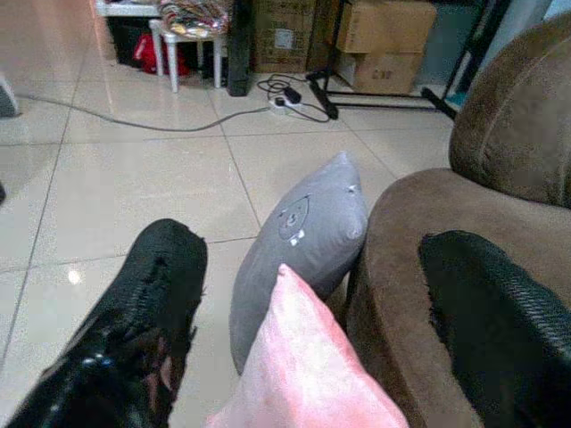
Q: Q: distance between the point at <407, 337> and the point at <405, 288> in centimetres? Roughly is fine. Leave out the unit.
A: 6
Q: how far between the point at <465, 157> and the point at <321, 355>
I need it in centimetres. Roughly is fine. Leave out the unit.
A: 44
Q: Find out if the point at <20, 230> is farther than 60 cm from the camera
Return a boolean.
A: true
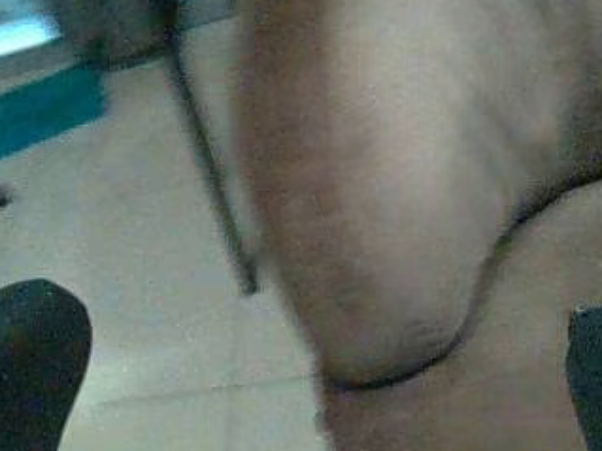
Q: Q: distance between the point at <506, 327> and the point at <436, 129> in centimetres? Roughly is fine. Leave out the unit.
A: 17
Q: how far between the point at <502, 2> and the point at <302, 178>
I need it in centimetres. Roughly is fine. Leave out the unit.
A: 25
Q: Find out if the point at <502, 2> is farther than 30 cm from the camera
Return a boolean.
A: true
